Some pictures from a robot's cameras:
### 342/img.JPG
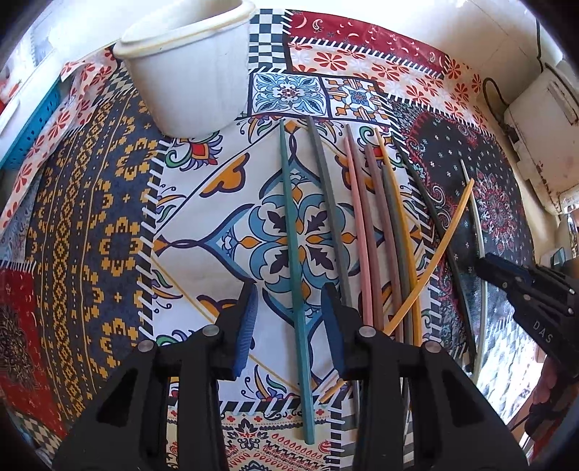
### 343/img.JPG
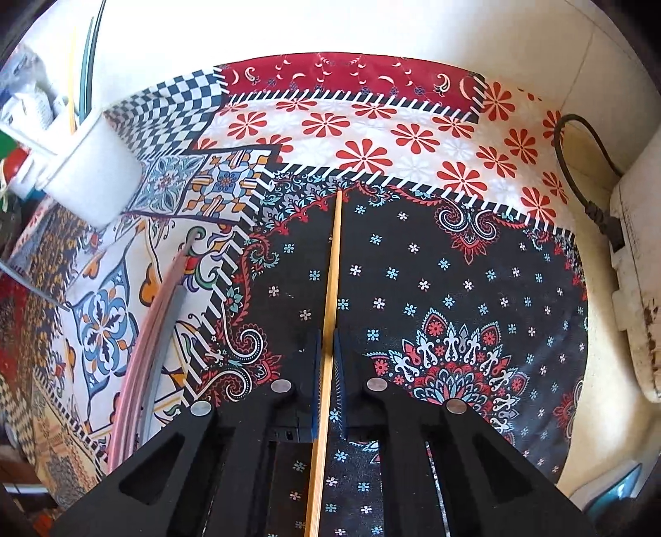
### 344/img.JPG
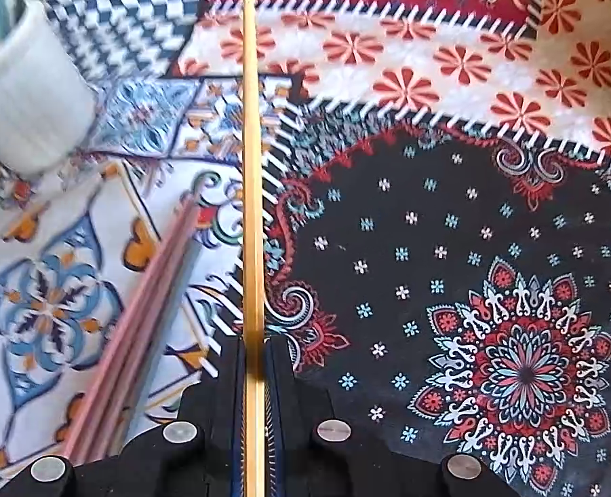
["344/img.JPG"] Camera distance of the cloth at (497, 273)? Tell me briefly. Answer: 18.2 centimetres.
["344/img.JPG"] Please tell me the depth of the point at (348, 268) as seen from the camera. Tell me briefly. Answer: It's 19.1 centimetres away.
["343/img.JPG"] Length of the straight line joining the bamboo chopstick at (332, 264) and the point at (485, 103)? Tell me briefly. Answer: 19.8 centimetres
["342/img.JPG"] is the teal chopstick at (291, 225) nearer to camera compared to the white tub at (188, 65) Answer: No.
